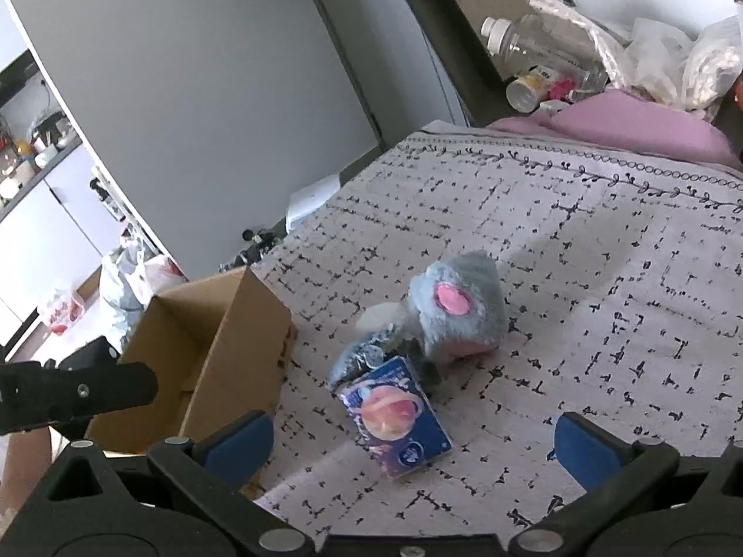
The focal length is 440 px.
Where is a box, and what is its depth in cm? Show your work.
Position in the image: (388, 407)
Edges: (369, 372), (421, 466)
Size in pixels = √((421 - 369)² + (466 - 372)²) = 107 px
Physical size ≈ 7.3 cm
Depth = focal length × physical size / size in pixels = 440 × 7.3 / 107 = 30.0 cm
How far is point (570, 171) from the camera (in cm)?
45.6
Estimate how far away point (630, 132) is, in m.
0.487
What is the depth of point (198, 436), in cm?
29.4
